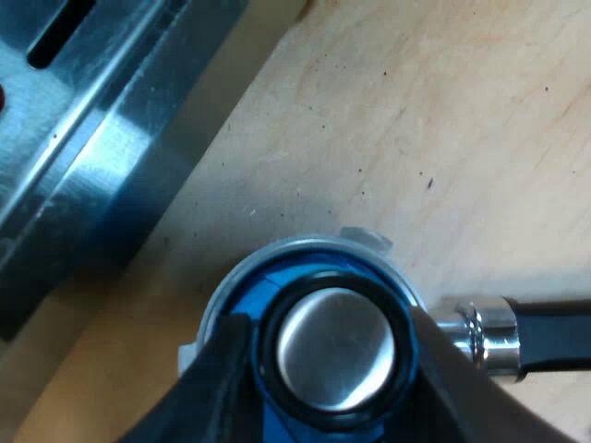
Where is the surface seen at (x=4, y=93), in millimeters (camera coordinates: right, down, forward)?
(-52, -25, 99)

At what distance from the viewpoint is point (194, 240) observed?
15.7 centimetres

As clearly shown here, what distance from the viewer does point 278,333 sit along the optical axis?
8.5 centimetres

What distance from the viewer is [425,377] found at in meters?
0.089

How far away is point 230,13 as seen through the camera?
0.431ft

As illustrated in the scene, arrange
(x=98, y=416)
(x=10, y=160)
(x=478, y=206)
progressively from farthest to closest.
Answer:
(x=478, y=206) > (x=98, y=416) > (x=10, y=160)

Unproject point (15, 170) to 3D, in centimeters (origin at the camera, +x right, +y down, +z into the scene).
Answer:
(-5.1, -1.2, 10.0)

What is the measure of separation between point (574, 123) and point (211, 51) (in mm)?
117

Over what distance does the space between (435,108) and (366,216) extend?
0.040 metres

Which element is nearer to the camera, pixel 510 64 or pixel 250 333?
pixel 250 333

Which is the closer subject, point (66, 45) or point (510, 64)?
point (66, 45)

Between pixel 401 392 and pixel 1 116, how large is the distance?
82 mm

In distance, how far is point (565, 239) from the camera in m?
0.175

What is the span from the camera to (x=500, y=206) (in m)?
0.173

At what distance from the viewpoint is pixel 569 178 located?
0.177m

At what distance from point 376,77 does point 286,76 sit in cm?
2.7

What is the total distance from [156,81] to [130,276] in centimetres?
6.0

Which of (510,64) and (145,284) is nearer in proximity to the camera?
(145,284)

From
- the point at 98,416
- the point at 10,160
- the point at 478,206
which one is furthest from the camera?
the point at 478,206

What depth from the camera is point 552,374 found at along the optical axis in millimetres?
172

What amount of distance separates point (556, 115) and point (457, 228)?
49 mm

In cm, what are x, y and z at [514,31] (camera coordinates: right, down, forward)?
(6.6, -6.4, 17.6)

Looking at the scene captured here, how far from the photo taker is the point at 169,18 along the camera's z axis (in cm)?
10.9
